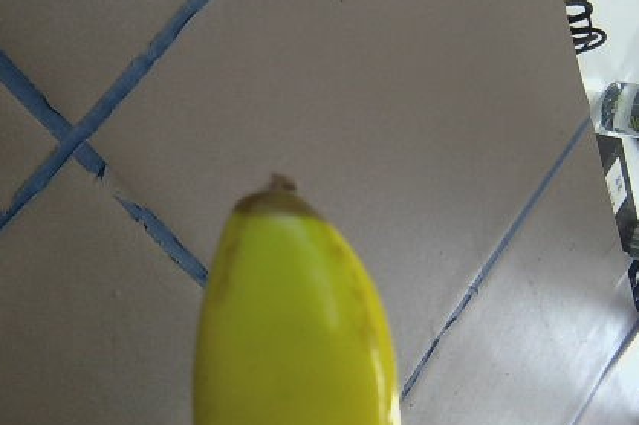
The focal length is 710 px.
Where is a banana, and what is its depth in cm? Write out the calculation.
Position in the image: (297, 416)
Opposite edges: (194, 391), (395, 374)
Apparent size = sqrt((395 - 194)**2 + (391 - 374)**2) = 202 px
Physical size ~ 3.4 cm
Distance from the camera = focal length * physical size / apparent size = 710 * 3.4 / 202 = 12.0 cm
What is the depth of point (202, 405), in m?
0.118
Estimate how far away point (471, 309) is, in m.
0.657
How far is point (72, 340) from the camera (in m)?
0.381
